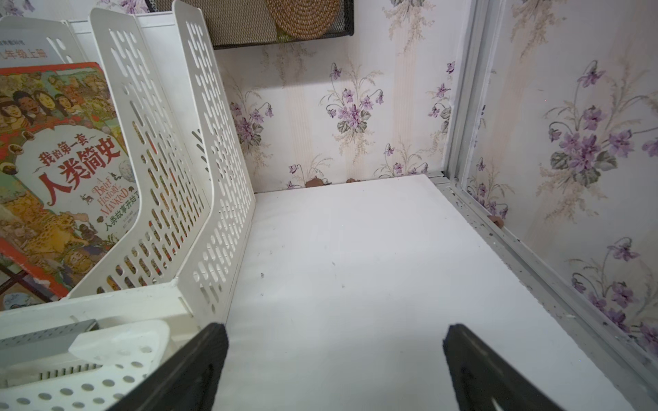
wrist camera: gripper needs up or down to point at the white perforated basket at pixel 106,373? Move the hand down.
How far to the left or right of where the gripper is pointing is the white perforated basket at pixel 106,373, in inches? Approximately 6.4 in left.
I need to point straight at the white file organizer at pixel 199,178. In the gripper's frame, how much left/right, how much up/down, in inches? Move the gripper 9.0 in left and 2.0 in down.
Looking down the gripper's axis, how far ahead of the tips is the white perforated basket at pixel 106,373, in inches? Looks like 1.3 in.
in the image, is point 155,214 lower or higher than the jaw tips In the image, point 155,214 appears higher than the jaw tips.
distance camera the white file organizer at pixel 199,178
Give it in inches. That's 15.4 in.
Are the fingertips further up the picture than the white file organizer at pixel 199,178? No.
